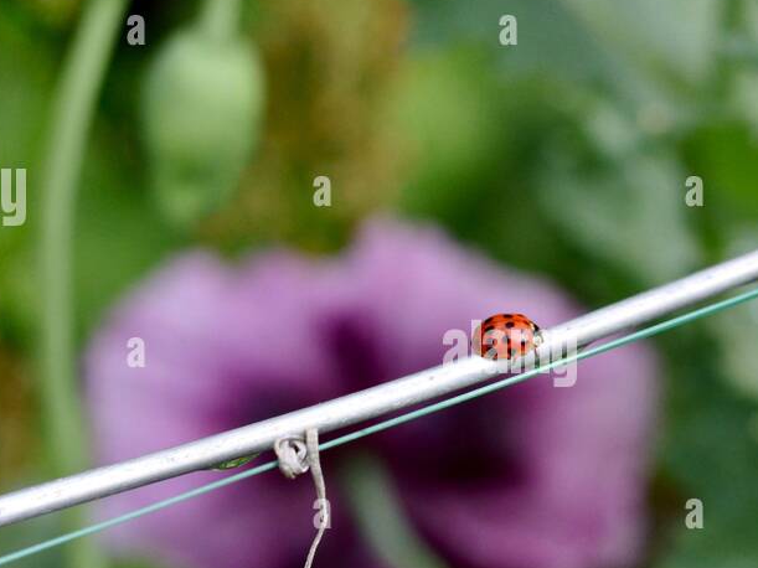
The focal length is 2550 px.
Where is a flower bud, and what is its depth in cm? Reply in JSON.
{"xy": [201, 120], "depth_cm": 36.6}
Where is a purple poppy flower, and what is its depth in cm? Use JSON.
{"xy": [444, 468], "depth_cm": 47.2}
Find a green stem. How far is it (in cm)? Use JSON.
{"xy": [72, 453], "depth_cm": 38.6}
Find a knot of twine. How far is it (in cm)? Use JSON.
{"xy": [295, 468], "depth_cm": 27.1}
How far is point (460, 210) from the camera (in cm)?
54.6
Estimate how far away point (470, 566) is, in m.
0.474
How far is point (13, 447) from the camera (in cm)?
48.1
